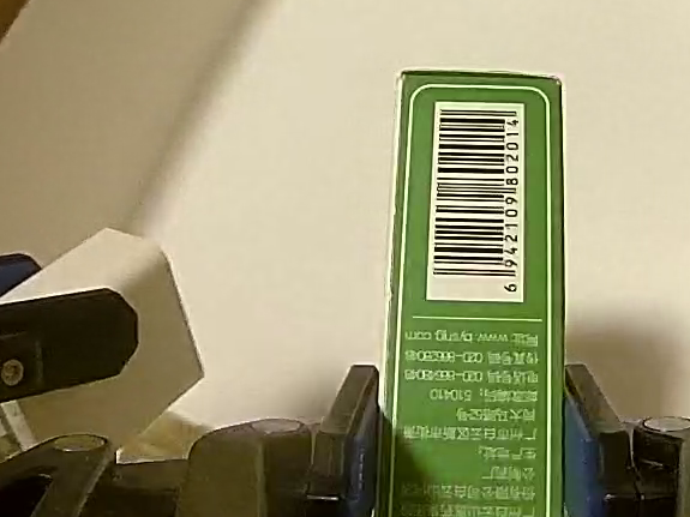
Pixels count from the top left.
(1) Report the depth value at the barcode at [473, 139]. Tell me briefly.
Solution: About 143 mm from the camera.
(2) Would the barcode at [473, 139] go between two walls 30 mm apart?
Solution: yes
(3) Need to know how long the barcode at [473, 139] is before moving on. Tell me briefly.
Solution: About 32 mm.
